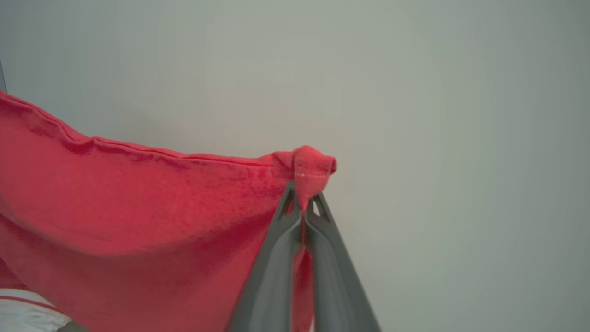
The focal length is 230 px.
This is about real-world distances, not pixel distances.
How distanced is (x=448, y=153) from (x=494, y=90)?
0.09m

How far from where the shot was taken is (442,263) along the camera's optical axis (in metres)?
0.35

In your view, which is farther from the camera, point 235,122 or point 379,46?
point 235,122

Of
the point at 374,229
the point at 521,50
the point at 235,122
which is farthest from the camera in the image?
the point at 235,122

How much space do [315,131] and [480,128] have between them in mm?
218

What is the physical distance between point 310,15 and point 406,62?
14.7 cm

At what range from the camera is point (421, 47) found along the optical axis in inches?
11.22

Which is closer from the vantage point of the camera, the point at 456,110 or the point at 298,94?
the point at 456,110

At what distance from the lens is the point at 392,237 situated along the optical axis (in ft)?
1.20

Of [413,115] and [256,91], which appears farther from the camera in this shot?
[256,91]

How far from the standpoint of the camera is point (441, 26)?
27.5cm

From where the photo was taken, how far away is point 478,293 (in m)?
0.34

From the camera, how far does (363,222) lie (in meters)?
0.38

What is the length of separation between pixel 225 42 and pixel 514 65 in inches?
15.92

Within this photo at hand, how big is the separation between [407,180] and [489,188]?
0.330ft

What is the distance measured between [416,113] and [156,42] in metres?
0.45

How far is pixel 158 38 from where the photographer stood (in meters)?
0.40

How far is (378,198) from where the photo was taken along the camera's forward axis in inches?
14.06

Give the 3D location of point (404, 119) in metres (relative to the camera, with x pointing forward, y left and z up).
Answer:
(0.310, -0.154, 0.064)

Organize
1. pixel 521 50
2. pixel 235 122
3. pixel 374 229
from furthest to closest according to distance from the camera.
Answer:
pixel 235 122 → pixel 374 229 → pixel 521 50

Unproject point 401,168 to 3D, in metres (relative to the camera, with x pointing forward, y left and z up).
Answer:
(0.329, -0.158, -0.004)

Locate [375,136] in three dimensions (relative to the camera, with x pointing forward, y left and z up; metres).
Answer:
(0.329, -0.121, 0.042)

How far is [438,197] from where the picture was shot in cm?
32.1
